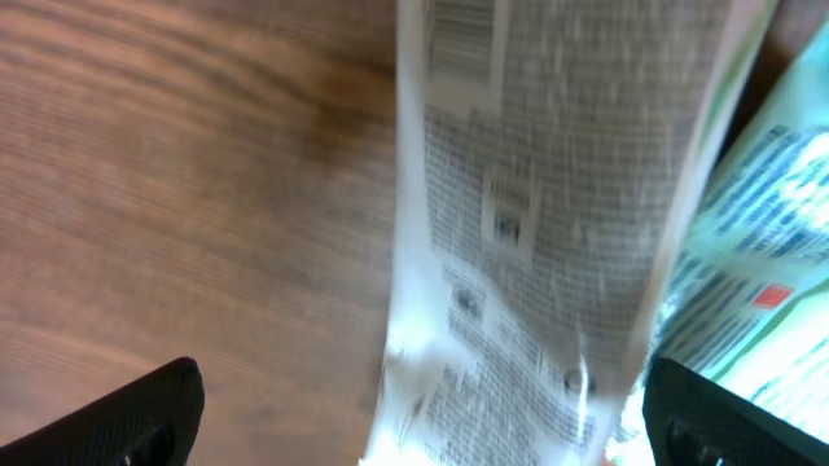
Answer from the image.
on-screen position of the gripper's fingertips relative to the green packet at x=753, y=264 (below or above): below
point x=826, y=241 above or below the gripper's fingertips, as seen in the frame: above
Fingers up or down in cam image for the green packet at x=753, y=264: up
